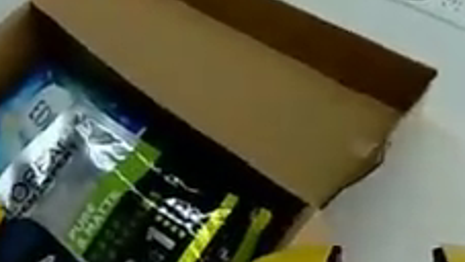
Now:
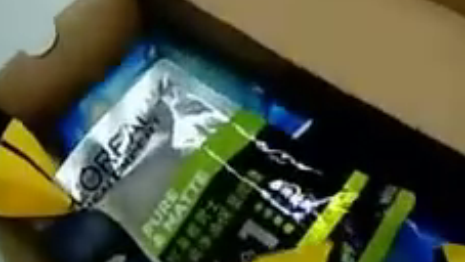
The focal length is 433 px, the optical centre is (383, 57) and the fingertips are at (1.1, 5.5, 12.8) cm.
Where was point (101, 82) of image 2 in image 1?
[10, 95]
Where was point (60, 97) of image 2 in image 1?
out of view
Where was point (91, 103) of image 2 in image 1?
[2, 111]
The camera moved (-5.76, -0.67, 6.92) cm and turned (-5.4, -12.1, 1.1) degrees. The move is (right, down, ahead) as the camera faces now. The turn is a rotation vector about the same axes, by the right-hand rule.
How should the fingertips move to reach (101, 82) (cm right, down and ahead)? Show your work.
Same point in image 1: (10, 95)
Lens distortion: too large to triangulate
Depth ~ 24.6 cm
Right of the camera ~ -19.0 cm
Down from the camera ~ 1.7 cm
Offset = (right, down, depth) - fingertips = (-19.0, 1.7, 24.6) - (1.1, 5.5, 12.8) = (-20.1, -3.8, 11.8) cm
Would the fingertips close on that exact spot? no
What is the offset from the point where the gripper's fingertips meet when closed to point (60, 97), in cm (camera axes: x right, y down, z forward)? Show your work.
Same point in image 1: out of view, so can't triangulate
Depth ~ 22.4 cm
Right of the camera ~ -21.1 cm
Down from the camera ~ 2.6 cm
Offset = (right, down, depth) - fingertips = (-21.1, 2.6, 22.4) - (1.1, 5.5, 12.8) = (-22.2, -2.9, 9.6) cm
Would the fingertips close on that exact spot? no
